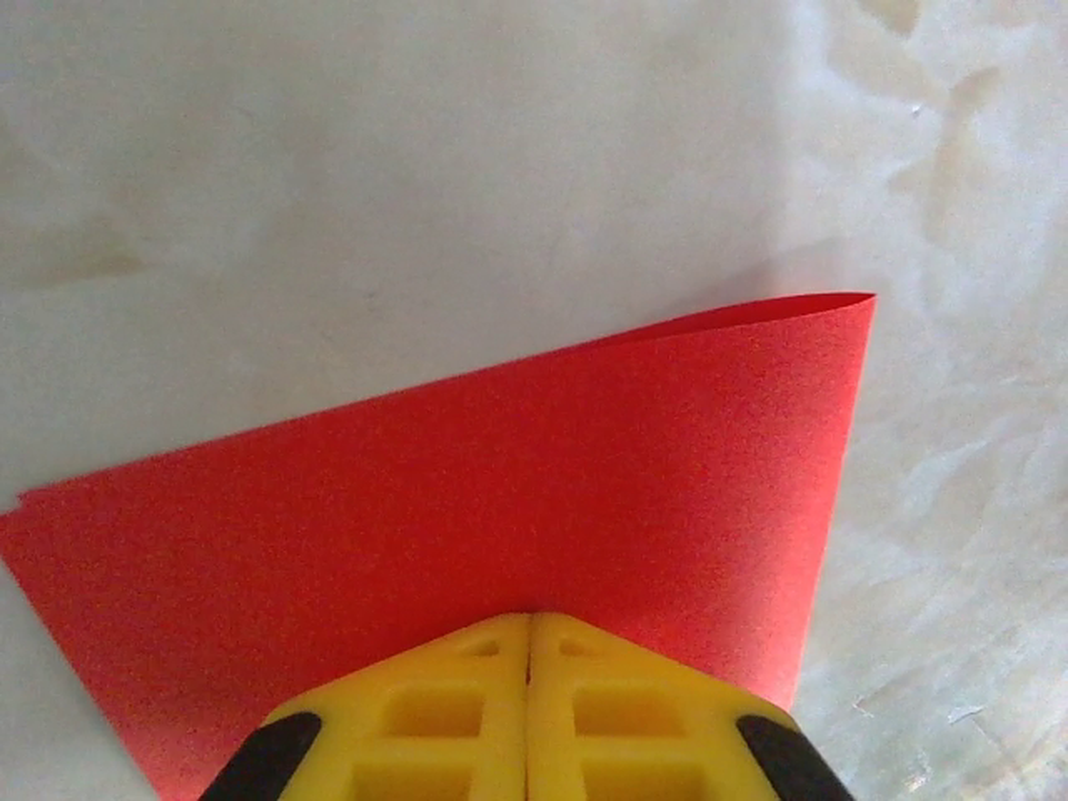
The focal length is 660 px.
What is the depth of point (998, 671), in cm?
17.7
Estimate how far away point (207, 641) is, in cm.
7.2
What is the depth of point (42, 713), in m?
0.07
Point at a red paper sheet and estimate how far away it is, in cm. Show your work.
Pixel: (636, 483)
Edge pixels: (53, 633), (834, 491)
Size in pixels = sqrt((834 - 53)^2 + (633 - 491)^2) = 794 px
Real size ≈ 10.5 cm
Depth = focal length * real size / size in pixels = 660 * 10.5 / 794 = 8.7 cm
